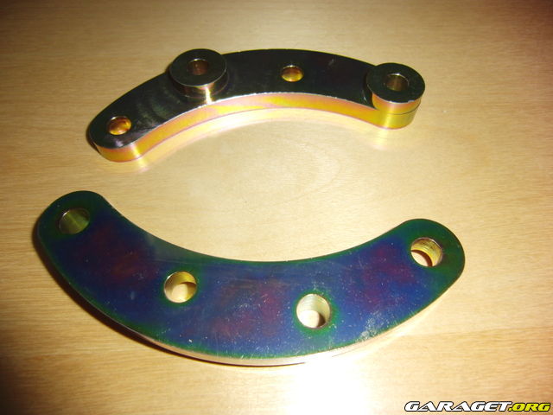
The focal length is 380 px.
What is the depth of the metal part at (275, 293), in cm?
14.4
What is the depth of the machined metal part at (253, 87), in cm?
19.4
